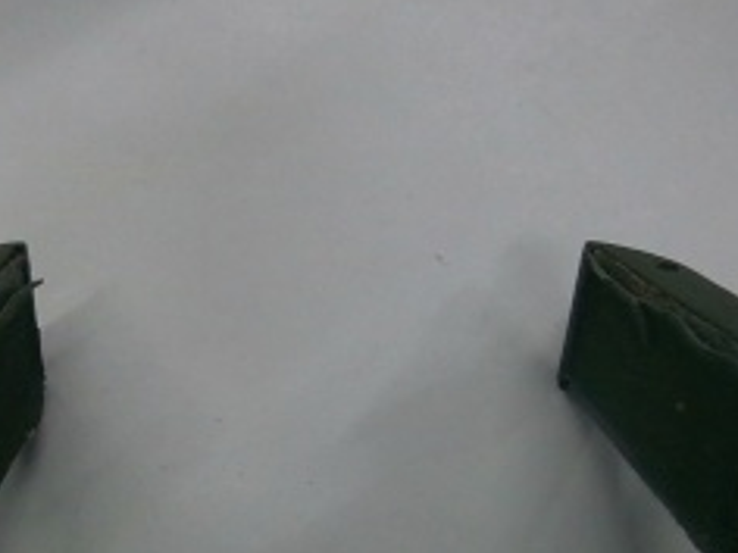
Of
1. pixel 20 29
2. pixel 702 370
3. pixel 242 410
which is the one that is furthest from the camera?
pixel 20 29

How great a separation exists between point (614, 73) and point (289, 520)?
0.348 feet

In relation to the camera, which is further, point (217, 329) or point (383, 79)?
point (383, 79)

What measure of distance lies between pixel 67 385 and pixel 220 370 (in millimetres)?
24

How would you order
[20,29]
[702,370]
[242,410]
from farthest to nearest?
[20,29], [242,410], [702,370]

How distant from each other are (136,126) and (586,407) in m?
0.089

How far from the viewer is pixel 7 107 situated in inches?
4.68

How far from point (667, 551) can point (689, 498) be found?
29 millimetres

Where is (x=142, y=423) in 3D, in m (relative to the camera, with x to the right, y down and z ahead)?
(-0.034, 0.022, 0.097)

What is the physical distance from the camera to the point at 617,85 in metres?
0.141

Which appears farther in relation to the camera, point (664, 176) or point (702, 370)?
point (664, 176)

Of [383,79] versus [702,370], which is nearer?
[702,370]

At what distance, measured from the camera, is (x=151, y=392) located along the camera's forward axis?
0.099 meters

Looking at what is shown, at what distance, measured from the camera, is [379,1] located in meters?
0.144

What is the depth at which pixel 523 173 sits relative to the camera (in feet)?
0.421

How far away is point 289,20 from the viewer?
5.44 inches

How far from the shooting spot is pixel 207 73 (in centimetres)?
12.9

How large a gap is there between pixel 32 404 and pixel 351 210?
0.061m

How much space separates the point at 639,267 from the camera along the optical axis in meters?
0.088

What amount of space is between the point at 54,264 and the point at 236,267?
3.0 cm

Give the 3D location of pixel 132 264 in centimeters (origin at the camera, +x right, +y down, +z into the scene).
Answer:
(-3.9, -0.2, 10.8)

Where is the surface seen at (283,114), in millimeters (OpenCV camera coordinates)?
(-17, -30, 127)

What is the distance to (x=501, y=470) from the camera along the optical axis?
103mm
